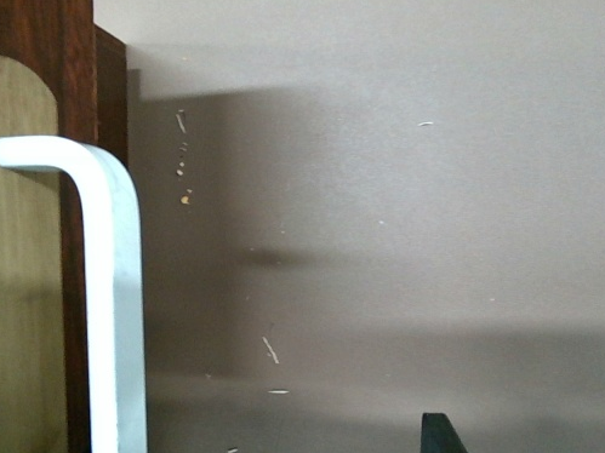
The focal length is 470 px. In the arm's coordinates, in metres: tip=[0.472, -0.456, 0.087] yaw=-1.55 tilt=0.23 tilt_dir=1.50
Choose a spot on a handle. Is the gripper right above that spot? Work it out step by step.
Handle: pixel (118, 314)
Going straight down, the gripper lands at: (336, 346)
Gap right in the image ≈ -0.026 m
Gap up in the image ≈ 0.049 m
Image right, in the arm's axes = (cos(yaw), sin(yaw)) = (cos(-1.55), sin(-1.55)) = (0.021, -1.000)
Image up, in the arm's axes = (-sin(yaw), cos(yaw)) = (1.000, 0.021)
Move = gap right * image right + gap up * image up = -0.026 * (0.021, -1.000) + 0.049 * (1.000, 0.021) = (0.048, 0.027) m
New position = tip + move = (0.472, -0.456) + (0.048, 0.027) = (0.520, -0.429) m
Length of the move = sqrt(0.048^2 + 0.027^2) = 0.055 m
Lined up (within 0.02 m)? 0.055 >= 0.02, so no
